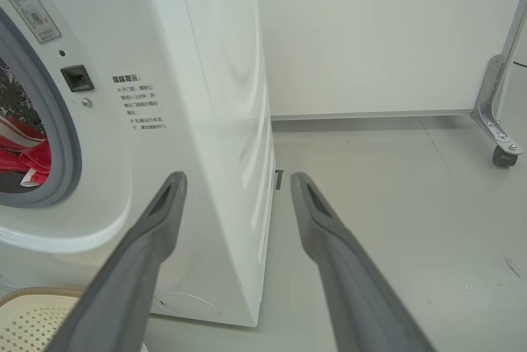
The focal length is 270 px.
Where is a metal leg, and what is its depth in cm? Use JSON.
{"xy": [507, 151], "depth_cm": 61.9}
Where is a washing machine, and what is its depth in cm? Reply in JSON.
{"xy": [105, 48], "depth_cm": 18.1}
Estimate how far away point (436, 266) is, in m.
0.500
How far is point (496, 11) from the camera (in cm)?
58.4
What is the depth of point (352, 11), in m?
0.655
